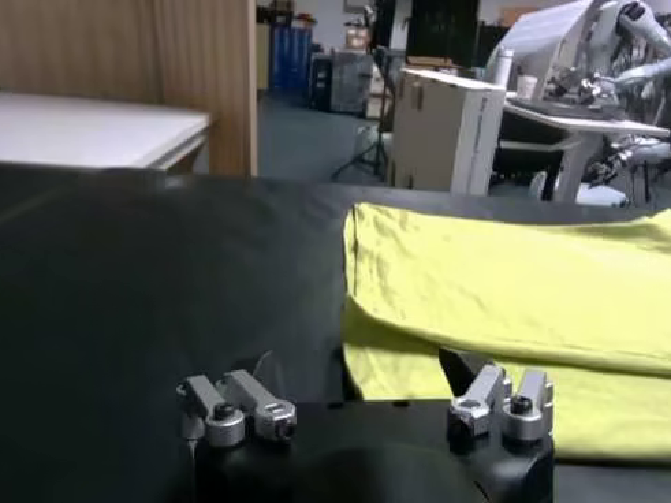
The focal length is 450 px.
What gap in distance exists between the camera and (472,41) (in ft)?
6.73

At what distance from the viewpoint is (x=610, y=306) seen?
36.7 centimetres

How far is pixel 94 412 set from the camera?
0.24 meters

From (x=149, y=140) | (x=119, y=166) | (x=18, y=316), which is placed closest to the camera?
(x=18, y=316)

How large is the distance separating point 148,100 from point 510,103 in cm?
130.0

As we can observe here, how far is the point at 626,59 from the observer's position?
2.66 m

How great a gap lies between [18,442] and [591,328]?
0.37 meters

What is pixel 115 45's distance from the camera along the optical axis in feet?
4.23

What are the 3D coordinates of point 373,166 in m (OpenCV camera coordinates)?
(0.329, -0.731, 3.848)

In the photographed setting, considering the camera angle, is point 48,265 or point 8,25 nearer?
point 48,265

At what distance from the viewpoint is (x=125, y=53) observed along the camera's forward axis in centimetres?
130.3

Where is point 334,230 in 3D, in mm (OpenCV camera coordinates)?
(-1, -22, 475)

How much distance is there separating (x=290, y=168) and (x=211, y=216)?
3.24 metres

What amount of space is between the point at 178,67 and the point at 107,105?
0.25m

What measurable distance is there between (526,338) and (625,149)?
225.9 centimetres

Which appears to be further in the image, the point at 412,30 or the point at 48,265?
the point at 412,30

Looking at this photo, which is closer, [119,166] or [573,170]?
[119,166]

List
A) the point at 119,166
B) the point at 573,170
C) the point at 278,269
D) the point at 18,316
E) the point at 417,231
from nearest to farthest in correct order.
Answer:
the point at 18,316 < the point at 278,269 < the point at 417,231 < the point at 119,166 < the point at 573,170

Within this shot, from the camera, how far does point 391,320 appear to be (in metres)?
0.32

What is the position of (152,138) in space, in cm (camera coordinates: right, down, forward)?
(-33.6, -20.7, 82.5)

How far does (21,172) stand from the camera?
1.865 ft

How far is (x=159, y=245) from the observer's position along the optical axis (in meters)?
0.41

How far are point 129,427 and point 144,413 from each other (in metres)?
0.01
